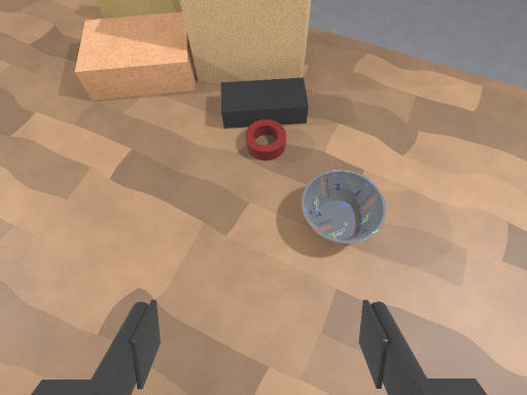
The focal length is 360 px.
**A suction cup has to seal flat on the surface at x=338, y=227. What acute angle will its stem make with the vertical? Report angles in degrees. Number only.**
0

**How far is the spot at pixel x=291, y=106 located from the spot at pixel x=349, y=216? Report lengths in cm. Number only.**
15.8

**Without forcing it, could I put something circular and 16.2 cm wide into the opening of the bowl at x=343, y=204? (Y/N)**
N.

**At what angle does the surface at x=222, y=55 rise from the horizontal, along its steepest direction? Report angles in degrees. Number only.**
90

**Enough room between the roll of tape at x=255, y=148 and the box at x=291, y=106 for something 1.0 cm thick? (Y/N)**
N.

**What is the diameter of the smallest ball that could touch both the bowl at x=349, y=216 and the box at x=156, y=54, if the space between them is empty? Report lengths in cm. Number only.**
23.4

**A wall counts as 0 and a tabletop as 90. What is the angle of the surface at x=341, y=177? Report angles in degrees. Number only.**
23

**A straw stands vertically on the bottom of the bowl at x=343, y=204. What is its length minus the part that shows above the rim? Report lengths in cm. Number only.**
3.6

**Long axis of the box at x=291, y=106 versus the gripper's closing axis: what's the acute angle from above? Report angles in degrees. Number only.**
4

